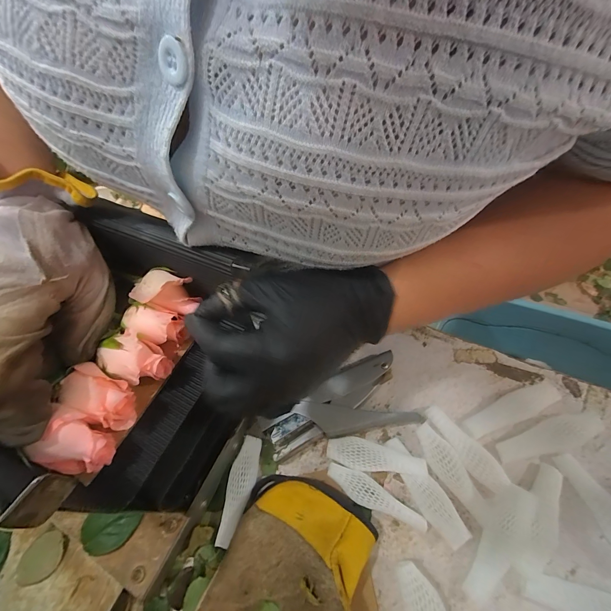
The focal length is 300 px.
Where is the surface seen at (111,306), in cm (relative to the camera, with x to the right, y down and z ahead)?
(-13.7, 0.1, 21.4)

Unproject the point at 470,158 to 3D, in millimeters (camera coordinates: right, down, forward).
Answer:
(66, -59, 121)

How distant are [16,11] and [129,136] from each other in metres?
0.06

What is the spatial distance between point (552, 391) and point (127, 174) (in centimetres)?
38.8

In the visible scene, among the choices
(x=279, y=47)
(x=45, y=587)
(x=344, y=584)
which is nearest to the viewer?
(x=279, y=47)

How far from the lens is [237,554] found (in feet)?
0.79

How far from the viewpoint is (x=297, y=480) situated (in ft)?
0.87

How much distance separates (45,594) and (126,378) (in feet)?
0.69

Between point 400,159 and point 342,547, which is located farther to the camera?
point 342,547

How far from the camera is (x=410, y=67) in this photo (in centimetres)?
10.9

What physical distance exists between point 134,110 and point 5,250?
0.12 m

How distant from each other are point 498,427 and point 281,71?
12.71 inches

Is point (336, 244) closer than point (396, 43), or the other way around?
point (396, 43)

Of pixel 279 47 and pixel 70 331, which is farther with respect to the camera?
pixel 70 331

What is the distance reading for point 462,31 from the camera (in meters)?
0.10

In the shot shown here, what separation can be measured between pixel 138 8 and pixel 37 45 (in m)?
0.05

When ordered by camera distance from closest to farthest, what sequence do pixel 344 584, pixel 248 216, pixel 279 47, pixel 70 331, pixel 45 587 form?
pixel 279 47, pixel 248 216, pixel 70 331, pixel 344 584, pixel 45 587

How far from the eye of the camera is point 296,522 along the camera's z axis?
25.2cm

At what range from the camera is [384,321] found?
0.18m

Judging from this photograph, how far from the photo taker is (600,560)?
231 millimetres

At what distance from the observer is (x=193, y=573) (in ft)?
0.83

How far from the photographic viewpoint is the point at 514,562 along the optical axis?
22.4cm

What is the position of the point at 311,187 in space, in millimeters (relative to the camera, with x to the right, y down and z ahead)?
(2, -49, 126)
